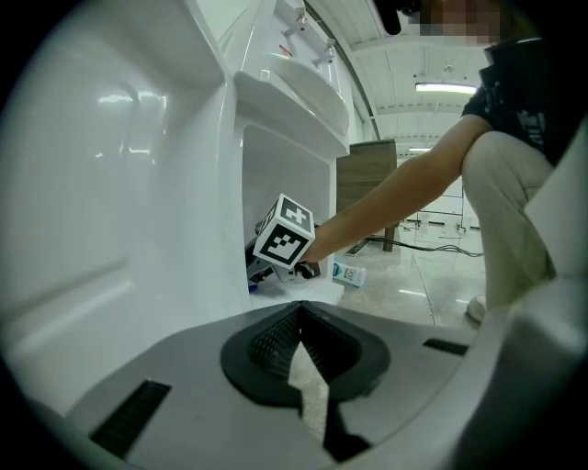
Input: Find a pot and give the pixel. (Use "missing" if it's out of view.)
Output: missing
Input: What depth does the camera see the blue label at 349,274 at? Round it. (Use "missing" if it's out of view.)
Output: 0.44 meters
